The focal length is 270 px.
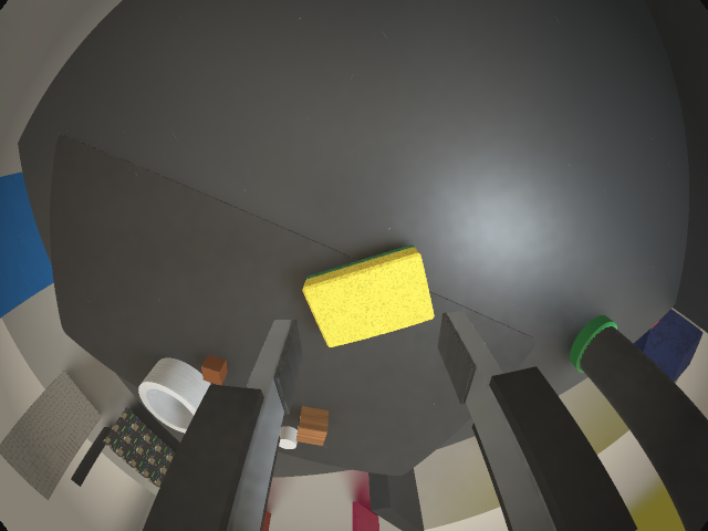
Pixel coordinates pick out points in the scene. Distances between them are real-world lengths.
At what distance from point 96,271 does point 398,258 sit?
0.362 meters

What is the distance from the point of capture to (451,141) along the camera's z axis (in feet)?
0.655

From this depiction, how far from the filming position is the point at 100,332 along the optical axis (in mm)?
269

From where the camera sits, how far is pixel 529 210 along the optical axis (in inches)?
8.67

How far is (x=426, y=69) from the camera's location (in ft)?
0.582

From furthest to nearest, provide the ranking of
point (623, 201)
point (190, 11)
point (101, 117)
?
point (623, 201) > point (101, 117) > point (190, 11)

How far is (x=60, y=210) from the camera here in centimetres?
20.3

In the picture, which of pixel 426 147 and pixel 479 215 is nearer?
pixel 426 147

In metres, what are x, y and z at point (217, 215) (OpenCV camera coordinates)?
(-0.121, -0.045, 0.217)

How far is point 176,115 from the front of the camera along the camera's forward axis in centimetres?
18.4

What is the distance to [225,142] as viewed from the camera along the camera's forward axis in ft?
0.645

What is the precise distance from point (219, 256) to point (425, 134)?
210mm

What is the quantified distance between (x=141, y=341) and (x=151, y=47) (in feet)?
1.141

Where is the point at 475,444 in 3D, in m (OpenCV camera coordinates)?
(0.890, 1.313, 1.556)

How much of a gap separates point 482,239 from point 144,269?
0.349 metres

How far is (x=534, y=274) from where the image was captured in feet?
0.802

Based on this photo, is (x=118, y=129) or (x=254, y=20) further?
(x=118, y=129)
